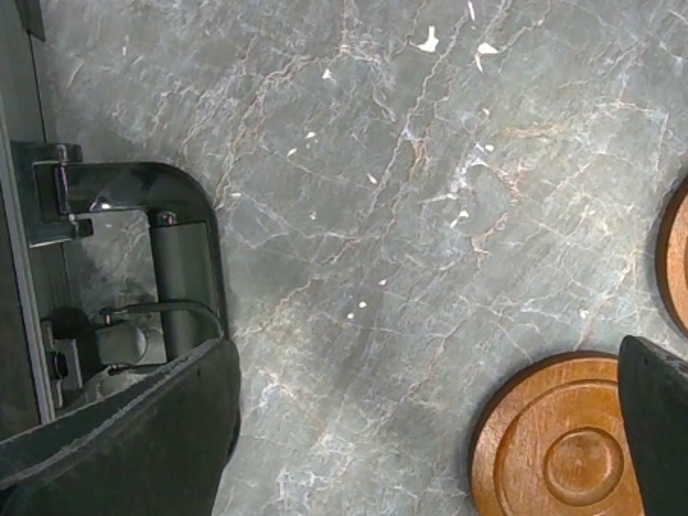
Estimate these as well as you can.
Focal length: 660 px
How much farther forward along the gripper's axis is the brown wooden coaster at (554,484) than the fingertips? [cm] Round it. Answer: 4 cm.
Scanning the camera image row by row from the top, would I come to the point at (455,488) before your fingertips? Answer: No.
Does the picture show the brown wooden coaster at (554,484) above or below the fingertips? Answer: Below.
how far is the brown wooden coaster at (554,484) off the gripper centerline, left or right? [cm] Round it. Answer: Right 6 cm.
